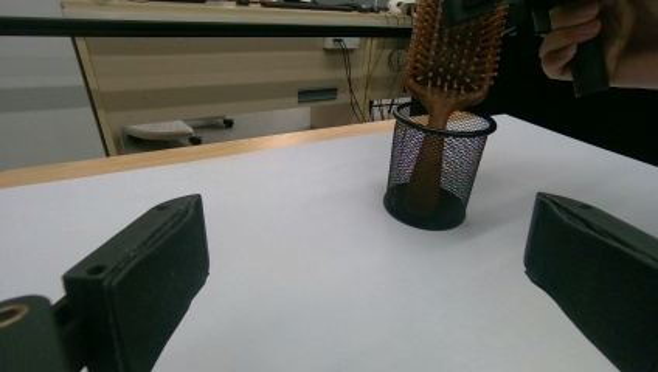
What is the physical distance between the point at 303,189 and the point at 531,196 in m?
0.259

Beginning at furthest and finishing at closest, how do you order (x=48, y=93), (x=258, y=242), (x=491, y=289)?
1. (x=48, y=93)
2. (x=258, y=242)
3. (x=491, y=289)

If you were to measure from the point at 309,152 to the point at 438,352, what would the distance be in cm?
30.3

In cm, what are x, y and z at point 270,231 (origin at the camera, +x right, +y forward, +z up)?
(-5.2, 29.8, -4.0)

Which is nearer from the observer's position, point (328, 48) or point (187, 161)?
point (187, 161)

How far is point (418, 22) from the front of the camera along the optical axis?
0.314 meters

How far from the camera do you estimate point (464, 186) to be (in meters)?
0.298

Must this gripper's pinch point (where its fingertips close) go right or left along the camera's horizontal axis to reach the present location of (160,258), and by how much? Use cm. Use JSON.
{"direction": "left", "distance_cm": 4.4}

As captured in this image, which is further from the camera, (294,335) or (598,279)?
(294,335)

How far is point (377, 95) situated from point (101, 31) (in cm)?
122.1

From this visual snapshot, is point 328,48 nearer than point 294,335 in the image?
No

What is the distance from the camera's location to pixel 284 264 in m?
0.262

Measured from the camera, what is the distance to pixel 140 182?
35.8 centimetres

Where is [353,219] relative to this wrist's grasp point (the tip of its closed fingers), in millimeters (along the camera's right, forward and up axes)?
(13, 207, -24)

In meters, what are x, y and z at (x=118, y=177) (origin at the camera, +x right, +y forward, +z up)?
(-0.228, 0.363, 0.009)

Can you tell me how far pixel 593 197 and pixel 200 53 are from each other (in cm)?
129.4

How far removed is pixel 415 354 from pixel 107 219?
10.87 inches

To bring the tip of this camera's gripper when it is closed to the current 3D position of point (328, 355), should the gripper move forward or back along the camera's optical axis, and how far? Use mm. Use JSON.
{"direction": "forward", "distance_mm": 84}

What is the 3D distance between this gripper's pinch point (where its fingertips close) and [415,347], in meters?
0.136

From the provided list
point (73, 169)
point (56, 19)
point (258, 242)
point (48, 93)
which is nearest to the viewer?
point (258, 242)

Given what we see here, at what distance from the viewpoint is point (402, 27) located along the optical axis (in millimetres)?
1368

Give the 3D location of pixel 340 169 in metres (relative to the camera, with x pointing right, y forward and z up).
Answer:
(0.013, 0.411, 0.020)

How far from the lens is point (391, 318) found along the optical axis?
22.3 cm

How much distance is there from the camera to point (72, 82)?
1.101 meters

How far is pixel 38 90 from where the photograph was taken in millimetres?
1063

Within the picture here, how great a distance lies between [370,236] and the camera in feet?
0.984

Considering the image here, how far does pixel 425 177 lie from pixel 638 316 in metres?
0.233
